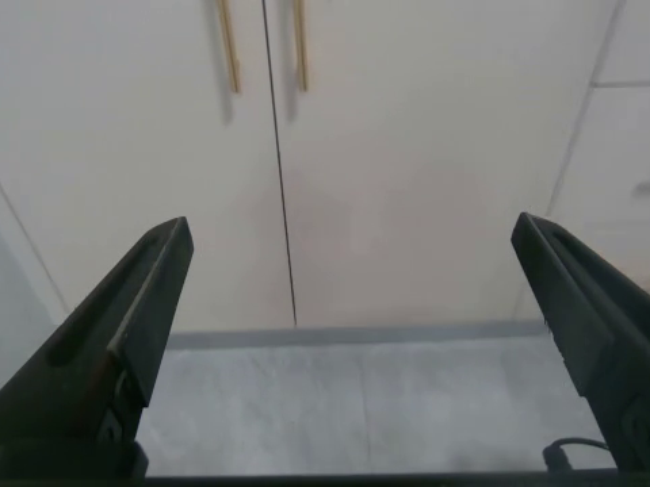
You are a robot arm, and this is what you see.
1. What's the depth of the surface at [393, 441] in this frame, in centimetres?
77.7
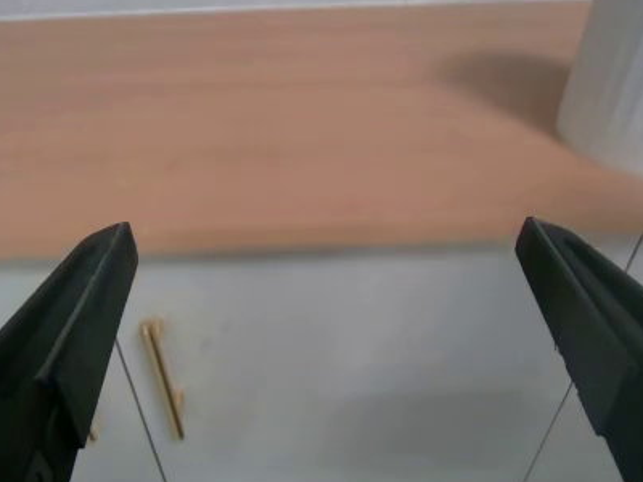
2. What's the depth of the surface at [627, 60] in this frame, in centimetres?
37.2
